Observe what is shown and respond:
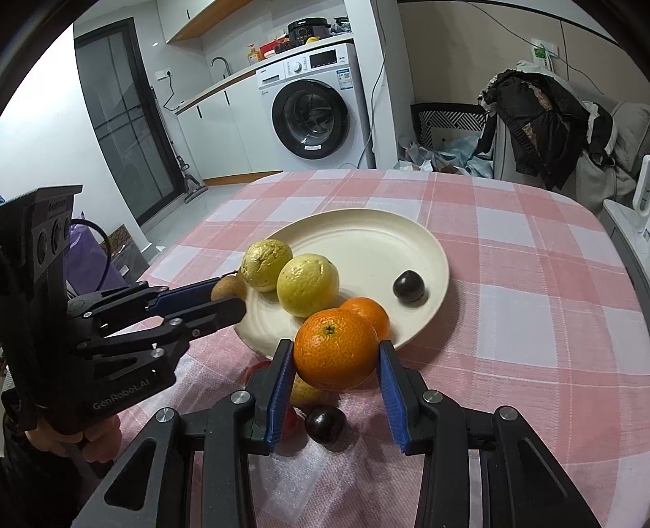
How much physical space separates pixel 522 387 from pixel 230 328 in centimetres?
25.2

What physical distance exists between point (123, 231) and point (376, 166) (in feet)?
5.00

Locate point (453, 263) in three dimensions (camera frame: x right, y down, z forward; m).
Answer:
(0.126, -0.002, 0.232)

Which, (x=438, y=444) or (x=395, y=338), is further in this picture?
(x=395, y=338)

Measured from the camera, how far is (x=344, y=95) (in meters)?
1.08

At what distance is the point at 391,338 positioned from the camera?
0.592 feet

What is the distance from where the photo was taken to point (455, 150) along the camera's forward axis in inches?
53.18

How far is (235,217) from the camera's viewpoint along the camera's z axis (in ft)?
1.39

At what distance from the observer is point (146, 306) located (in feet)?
0.51

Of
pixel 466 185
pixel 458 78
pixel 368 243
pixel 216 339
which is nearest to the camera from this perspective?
pixel 216 339

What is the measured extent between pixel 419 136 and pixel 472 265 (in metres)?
1.58

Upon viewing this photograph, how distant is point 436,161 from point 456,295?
122.6 cm

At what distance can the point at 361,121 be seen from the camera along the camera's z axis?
114.7 cm

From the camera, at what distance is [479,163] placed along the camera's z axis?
1240 mm

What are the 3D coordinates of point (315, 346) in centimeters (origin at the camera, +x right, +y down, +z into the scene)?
(-0.4, 3.4, 10.3)

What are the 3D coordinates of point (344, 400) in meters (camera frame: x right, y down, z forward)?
(0.013, 0.092, 0.157)

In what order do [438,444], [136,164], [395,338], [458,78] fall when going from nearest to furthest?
1. [438,444]
2. [395,338]
3. [458,78]
4. [136,164]

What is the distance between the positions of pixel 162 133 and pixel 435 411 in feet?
8.66

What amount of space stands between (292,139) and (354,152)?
0.38m

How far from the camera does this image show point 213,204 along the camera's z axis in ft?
6.22

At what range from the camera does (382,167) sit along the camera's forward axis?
130.2 centimetres

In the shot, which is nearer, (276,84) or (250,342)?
(250,342)

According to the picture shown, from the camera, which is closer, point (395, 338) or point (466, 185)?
point (395, 338)
